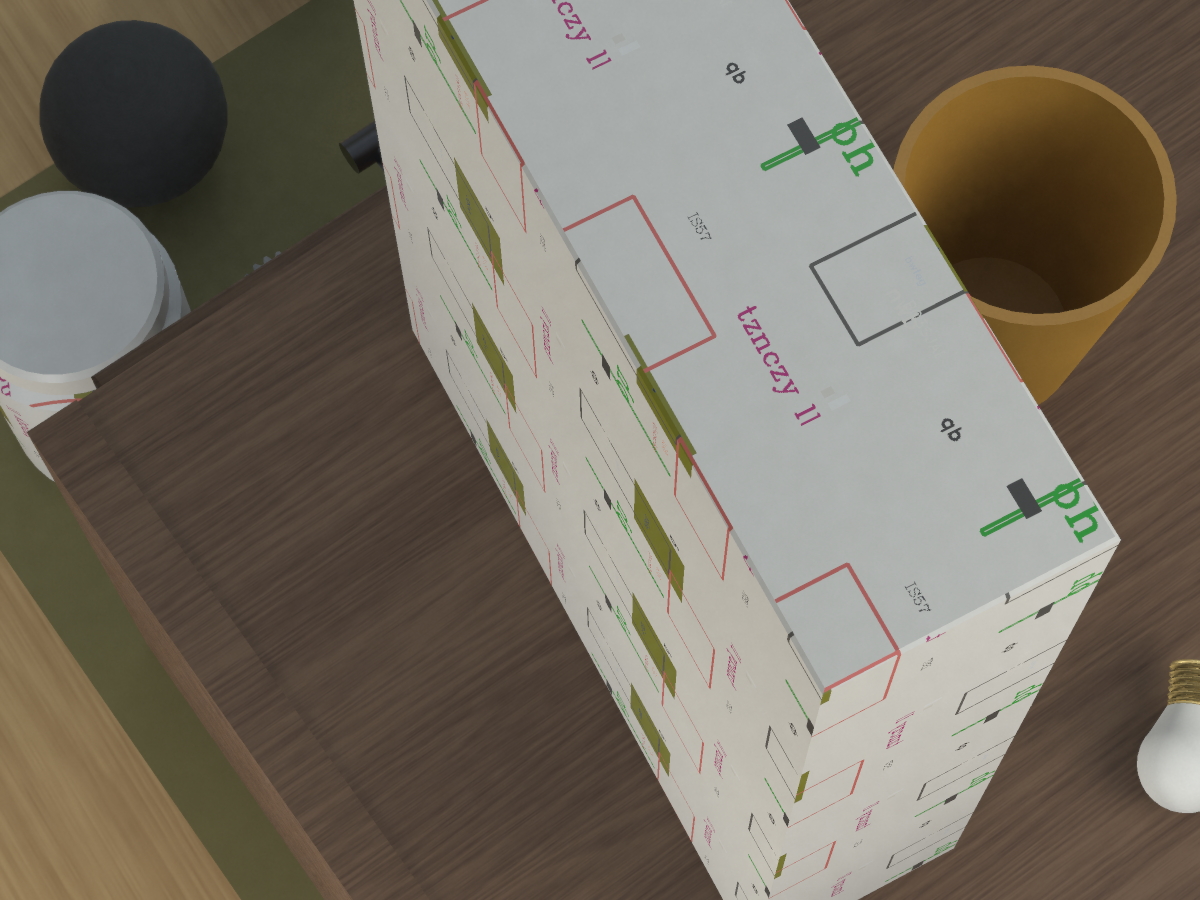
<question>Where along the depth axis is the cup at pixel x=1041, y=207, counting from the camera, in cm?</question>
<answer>~77.6 centimeters.</answer>
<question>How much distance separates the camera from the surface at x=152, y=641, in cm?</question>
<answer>~92.7 centimeters.</answer>
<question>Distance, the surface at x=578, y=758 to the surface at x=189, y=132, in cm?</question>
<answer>~33.6 centimeters.</answer>
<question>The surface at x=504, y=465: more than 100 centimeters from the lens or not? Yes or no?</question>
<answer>No.</answer>
